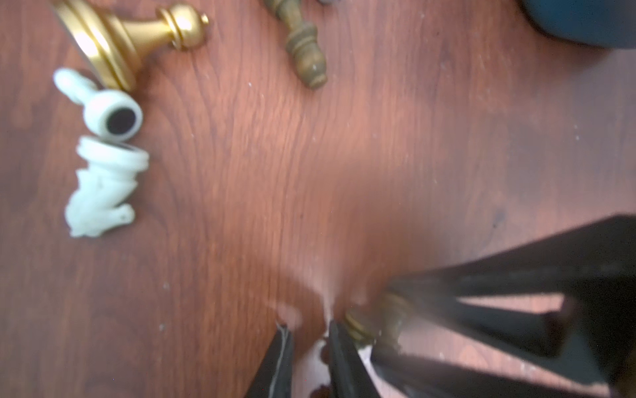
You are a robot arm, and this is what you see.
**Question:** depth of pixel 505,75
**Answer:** 13.2 centimeters

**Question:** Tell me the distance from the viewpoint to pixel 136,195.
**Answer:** 8.0 centimeters

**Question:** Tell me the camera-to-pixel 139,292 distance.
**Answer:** 8.0 centimeters

